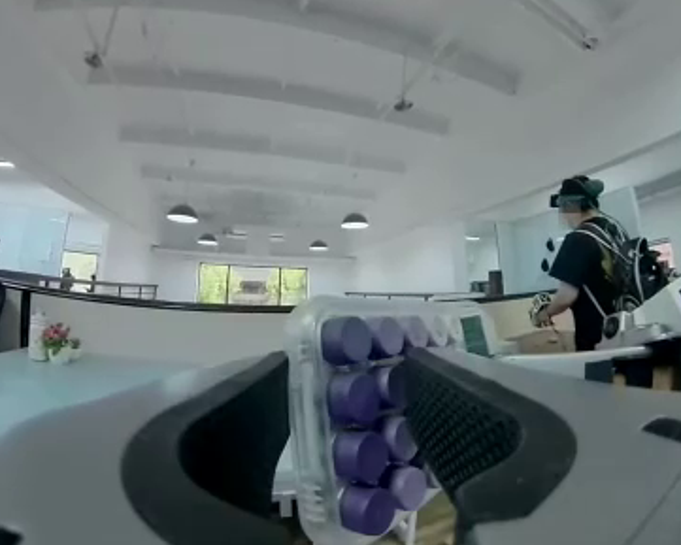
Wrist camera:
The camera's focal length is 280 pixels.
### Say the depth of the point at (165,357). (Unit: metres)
In camera coordinates, the point at (165,357) has a depth of 1.166 m.

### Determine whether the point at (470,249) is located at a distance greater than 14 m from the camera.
No.

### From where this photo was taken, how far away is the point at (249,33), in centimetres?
Seen from the camera, the point at (249,33) lies at a depth of 239.8 cm.

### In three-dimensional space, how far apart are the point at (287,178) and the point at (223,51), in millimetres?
The actual distance between the point at (287,178) and the point at (223,51) is close to 3516 mm.

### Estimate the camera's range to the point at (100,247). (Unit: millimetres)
Measured from the camera, the point at (100,247) is 4758 mm away.

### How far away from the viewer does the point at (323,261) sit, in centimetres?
From where the picture was taken, the point at (323,261) is about 665.4 cm away.

